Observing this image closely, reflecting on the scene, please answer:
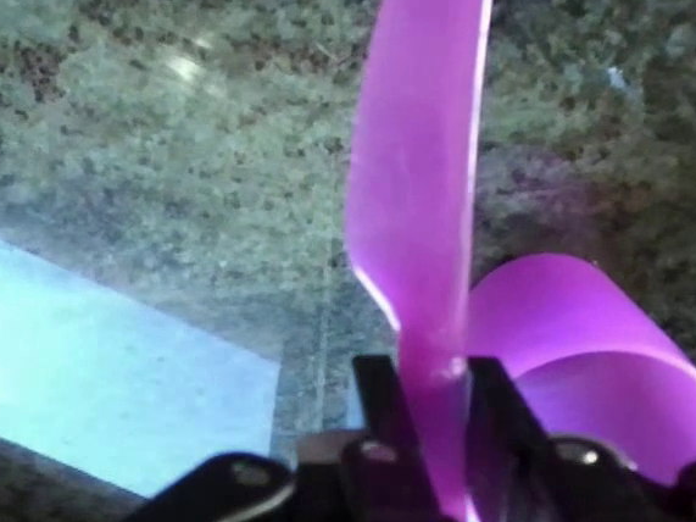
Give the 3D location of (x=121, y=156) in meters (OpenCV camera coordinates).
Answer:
(-0.079, -0.036, 0.307)

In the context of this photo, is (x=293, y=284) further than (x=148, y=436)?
No

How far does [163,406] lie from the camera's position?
35.1cm

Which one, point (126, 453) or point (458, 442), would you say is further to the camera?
point (126, 453)

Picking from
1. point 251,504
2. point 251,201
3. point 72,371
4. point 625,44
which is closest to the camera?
point 251,504

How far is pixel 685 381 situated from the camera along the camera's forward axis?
25.6 centimetres

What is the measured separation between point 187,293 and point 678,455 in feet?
0.570

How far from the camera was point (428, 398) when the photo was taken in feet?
0.527

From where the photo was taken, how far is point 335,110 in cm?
30.0

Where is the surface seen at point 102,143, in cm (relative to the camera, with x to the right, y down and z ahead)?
(-8.4, -4.1, 30.5)

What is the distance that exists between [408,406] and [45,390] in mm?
241

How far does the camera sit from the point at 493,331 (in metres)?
0.279

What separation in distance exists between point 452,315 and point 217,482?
62 millimetres

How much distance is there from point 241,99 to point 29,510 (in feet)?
0.682

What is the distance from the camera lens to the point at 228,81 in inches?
11.66

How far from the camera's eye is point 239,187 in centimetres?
31.2

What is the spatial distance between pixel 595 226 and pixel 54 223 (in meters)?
0.191

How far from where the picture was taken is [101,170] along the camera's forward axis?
0.309 meters

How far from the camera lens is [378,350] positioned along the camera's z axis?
13.36 inches

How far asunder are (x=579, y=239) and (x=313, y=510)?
8.69 inches

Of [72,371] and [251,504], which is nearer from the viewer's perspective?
[251,504]

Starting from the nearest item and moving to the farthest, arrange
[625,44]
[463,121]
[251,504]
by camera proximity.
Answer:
[251,504] < [463,121] < [625,44]

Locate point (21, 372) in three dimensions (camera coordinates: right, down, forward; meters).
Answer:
(-0.131, 0.044, 0.345)
